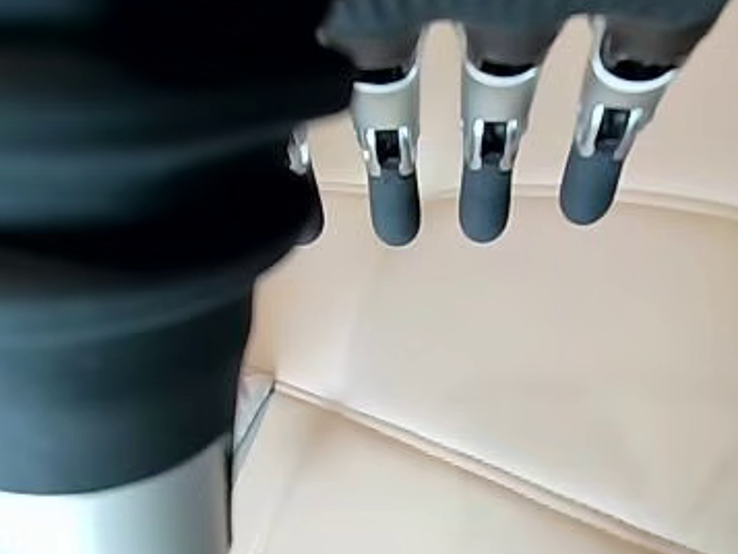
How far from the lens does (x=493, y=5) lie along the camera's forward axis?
7.9 cm

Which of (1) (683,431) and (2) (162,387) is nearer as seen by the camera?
(2) (162,387)

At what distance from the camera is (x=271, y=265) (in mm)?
61

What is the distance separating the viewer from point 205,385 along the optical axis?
0.198 ft

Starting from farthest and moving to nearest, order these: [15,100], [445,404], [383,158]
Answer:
[445,404]
[383,158]
[15,100]

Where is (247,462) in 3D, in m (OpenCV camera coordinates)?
(-0.105, 0.158, 0.541)

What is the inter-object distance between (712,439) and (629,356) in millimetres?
61

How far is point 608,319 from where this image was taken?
38.2 cm

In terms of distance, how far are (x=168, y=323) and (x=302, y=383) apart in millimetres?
495

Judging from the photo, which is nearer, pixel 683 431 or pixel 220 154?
pixel 220 154

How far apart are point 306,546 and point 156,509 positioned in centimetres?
42.4

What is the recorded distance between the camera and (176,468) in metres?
0.060

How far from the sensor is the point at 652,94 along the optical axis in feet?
0.445

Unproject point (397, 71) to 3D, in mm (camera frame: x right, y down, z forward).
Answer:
(5, -38, 129)

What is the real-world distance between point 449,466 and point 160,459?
0.361 metres

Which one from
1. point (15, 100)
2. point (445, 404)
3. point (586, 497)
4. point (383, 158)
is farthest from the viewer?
point (445, 404)

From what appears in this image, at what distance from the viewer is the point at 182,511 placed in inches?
2.45

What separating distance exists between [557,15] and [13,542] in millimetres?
82

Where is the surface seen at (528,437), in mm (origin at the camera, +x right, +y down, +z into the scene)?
(93, 93, 373)

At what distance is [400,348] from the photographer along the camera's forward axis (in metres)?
0.479

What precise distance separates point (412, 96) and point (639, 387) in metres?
0.277

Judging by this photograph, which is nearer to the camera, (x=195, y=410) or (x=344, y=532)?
(x=195, y=410)

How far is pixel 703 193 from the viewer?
39.9 centimetres
